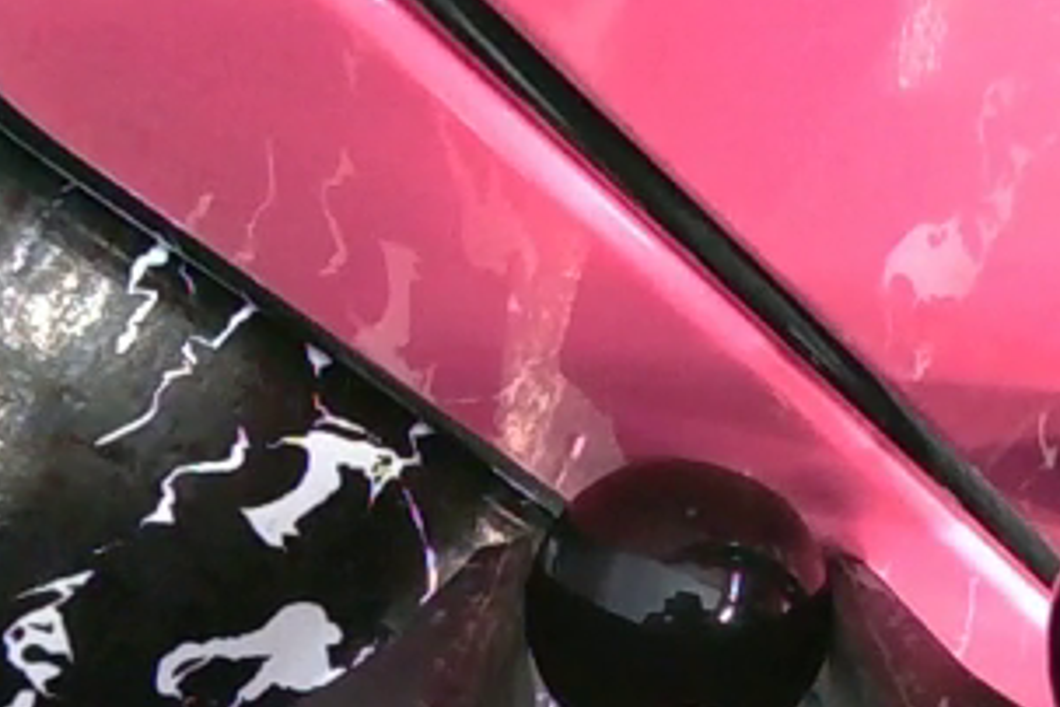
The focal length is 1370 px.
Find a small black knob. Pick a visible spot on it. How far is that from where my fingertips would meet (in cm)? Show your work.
Where the fingertips would meet: pixel (690, 596), depth ≈ 14.9 cm
Small black knob: pixel (676, 596), depth ≈ 12.1 cm
Forward = object depth - fingertip depth = 12.1 - 14.9 = -2.8 cm
Right of the fingertips ≈ -0.1 cm
Down from the fingertips ≈ -0.4 cm
Total distance = √(forward² + right² + down²) = √((-2.8)² + (-0.1)² + (-0.4)²) = 2.8 cm
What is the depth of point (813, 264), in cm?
9.1
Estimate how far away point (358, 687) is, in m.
0.102
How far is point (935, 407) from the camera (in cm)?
10.1
